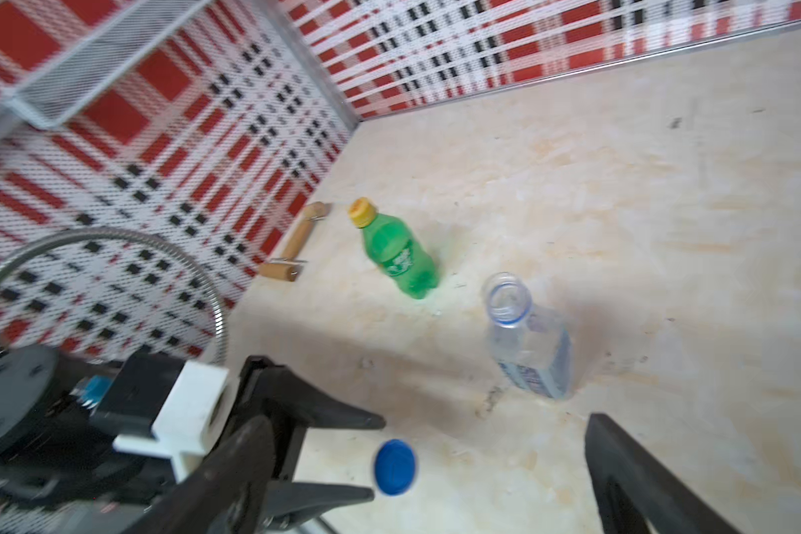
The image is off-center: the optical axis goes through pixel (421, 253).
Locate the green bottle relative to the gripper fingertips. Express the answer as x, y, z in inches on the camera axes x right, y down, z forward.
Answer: (-1.8, -2.1, 12.1)
